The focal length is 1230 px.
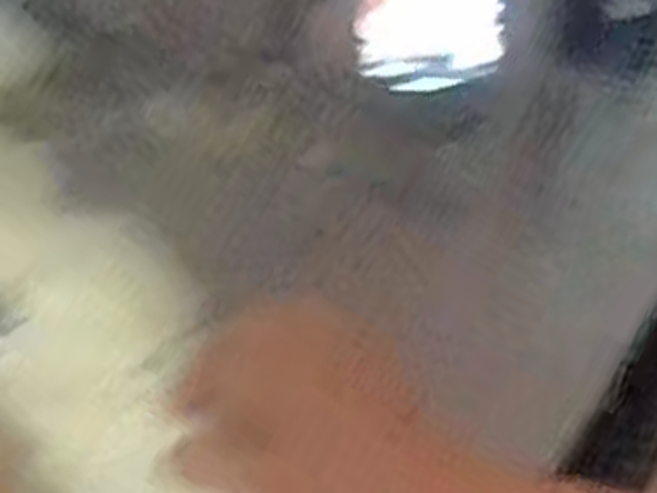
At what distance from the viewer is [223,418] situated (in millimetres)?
528

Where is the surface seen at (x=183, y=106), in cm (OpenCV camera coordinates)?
(-8.2, -7.9, 70.1)

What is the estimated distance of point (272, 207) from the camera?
717 millimetres

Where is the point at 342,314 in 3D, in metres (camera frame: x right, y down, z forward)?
(0.006, 0.031, 0.550)

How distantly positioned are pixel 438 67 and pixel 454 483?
0.27 m

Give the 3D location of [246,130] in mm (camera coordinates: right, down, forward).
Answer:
(-47, -65, 702)

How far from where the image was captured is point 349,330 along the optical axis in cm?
54.6

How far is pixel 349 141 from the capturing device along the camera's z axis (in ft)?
2.28

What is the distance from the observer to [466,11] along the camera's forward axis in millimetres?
666

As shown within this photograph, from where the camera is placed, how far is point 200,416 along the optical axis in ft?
1.74

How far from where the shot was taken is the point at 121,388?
0.56 metres

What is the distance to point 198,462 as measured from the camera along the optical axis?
1.726 feet

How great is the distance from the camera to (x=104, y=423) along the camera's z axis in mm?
548
